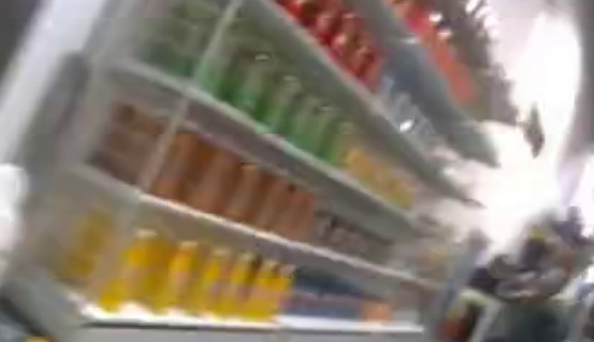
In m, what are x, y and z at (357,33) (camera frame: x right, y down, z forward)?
(0.223, -0.488, 2.180)

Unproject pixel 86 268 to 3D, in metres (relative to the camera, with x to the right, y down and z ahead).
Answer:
(-0.547, 0.262, 1.693)

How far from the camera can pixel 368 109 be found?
7.507 feet

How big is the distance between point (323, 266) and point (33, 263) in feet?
4.549

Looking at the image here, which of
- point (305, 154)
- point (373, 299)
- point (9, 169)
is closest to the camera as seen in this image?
point (9, 169)

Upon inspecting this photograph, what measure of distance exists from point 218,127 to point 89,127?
13.14 inches

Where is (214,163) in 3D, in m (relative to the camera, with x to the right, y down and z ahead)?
(-0.239, -0.018, 1.895)

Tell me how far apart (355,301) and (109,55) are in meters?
2.006

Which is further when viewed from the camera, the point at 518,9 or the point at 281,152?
the point at 518,9

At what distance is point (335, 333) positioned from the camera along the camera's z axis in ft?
9.565

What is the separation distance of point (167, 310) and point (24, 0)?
1343 mm

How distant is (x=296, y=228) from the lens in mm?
2412

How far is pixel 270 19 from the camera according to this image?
1.706 meters

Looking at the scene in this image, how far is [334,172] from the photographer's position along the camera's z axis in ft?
7.937

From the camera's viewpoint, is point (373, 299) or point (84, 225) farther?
point (373, 299)

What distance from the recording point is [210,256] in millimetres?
2028

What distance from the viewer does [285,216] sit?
91.07 inches

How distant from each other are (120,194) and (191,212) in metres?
0.247

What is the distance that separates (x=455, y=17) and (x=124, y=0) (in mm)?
1555

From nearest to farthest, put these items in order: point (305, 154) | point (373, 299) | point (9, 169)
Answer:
point (9, 169) → point (305, 154) → point (373, 299)

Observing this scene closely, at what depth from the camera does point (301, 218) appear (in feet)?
7.884

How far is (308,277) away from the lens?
2763 mm

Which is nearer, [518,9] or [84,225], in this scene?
[84,225]
